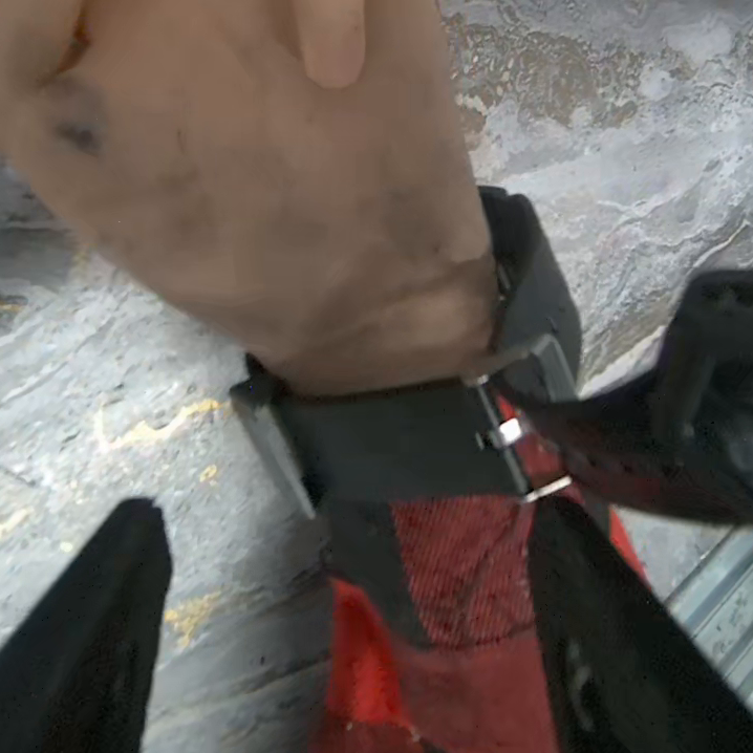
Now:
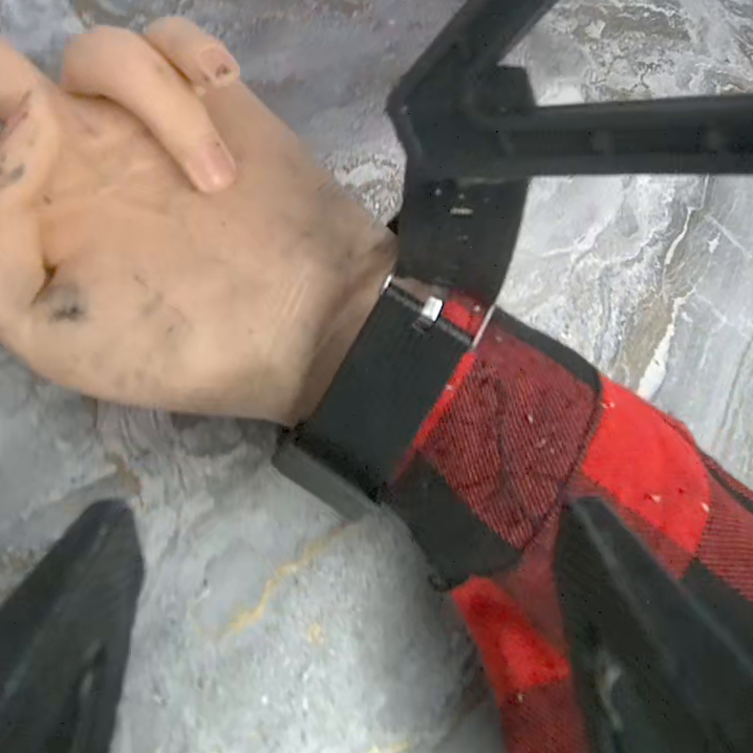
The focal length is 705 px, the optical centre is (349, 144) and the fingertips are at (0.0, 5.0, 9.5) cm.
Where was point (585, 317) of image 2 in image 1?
[599, 284]
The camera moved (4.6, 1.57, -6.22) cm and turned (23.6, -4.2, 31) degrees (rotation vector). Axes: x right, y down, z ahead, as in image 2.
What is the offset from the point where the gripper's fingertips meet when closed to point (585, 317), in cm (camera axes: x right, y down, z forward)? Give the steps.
Match in image 1: (599, 284)
Lens distortion: small
With the camera's turn undone = (599, 284) rotated by (-23.6, 4.2, -31) degrees = (826, 420)
Disparity in x = 826 - 585 = 241 px
Pixels from centre = 826 - 349 = 477 px
Depth = (focal length × move right - pixels from centre × move ahead) / disparity = (705 × 4.6 - 477 × (-6.22)) / 241 = (3243 - (-2966.94)) / 241 = 6209.94 / 241 = 25.8 cm
Right of the camera ≈ 8.7 cm
Down from the camera ≈ 5.9 cm
Offset = (right, down, depth) - fingertips = (8.7, 5.9, 25.8) - (0.0, 5.0, 9.5) = (8.7, 0.9, 16.3) cm
Between the fingers? no
